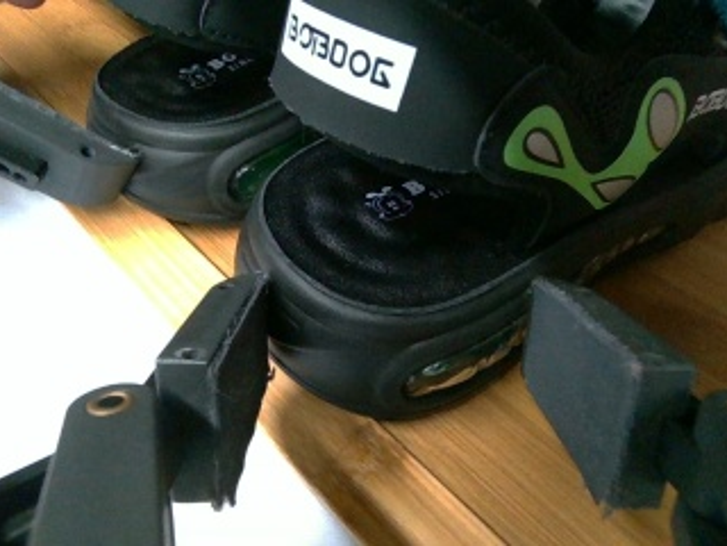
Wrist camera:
Along the viewing direction, how far away is the point at (691,46) in inches? A rough figure will do. -> 4 inches
Which of the point at (114,192) and the point at (239,331) is at the front, depth-wise? -> the point at (239,331)
What depth does the camera see the point at (457,321) at in inches? A rough figure will do. -> 4 inches
Camera distance of the point at (42,383) in inches? A rough figure will do. -> 5 inches
I'm wondering how far the point at (42,383) is from the point at (114,192). Answer in inches. A rough figure will do. -> 2 inches
